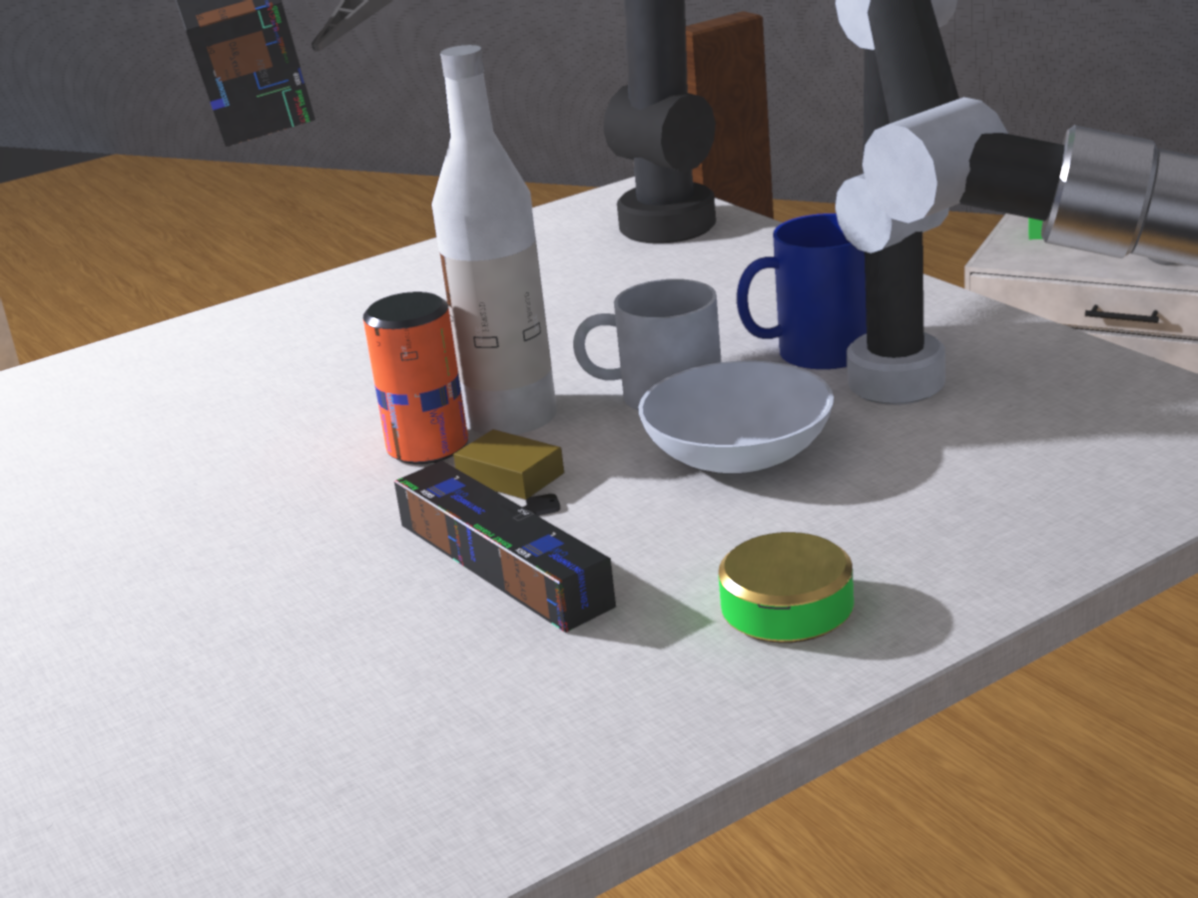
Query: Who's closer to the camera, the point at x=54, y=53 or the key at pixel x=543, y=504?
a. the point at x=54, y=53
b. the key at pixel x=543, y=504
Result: b. the key at pixel x=543, y=504
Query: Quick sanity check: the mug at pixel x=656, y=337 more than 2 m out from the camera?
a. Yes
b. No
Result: b. No
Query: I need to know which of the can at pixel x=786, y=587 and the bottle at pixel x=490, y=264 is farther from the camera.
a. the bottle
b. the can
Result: a. the bottle
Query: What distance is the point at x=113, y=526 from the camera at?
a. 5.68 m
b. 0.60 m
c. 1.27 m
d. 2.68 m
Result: c. 1.27 m
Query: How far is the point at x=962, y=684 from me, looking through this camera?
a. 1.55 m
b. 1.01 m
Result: b. 1.01 m
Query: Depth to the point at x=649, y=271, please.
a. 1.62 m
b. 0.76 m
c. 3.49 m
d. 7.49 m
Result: a. 1.62 m
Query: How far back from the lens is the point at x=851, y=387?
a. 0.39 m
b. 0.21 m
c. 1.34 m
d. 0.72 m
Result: c. 1.34 m
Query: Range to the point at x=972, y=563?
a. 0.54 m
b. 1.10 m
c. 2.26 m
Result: b. 1.10 m
